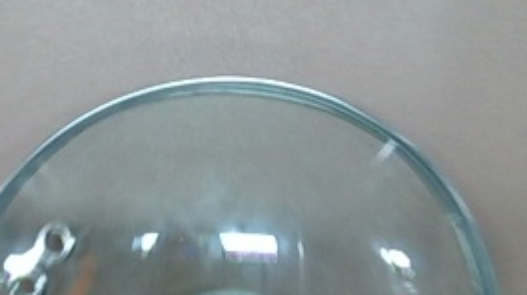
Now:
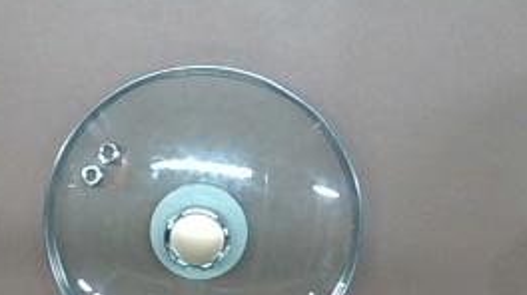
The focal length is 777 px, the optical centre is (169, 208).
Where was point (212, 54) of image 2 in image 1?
[230, 58]
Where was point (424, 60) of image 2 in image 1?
out of view
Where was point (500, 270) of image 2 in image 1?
out of view
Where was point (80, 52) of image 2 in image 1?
out of view
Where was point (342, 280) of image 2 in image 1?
out of view
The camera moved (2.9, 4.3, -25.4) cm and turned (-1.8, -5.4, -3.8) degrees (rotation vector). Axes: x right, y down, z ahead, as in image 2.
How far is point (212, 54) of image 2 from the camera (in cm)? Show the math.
Same point in image 1: (230, 58)
Lens distortion: small
With the camera's turn undone = (230, 58) rotated by (1.8, 5.4, 3.8) degrees = (316, 37)
Shift in x = 316 - 212 = 104 px
Pixels from centre = 316 - 169 = 147 px
Depth = (focal length * move right - pixels from centre * move ahead) / shift = (777 * 2.9 - 147 * (-25.4)) / 104 = (2253.3 - (-3733.8)) / 104 = 5987.1 / 104 = 57.6 cm
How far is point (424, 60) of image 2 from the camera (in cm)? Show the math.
Same point in image 1: out of view, so can't triangulate
Depth ~ 56.2 cm
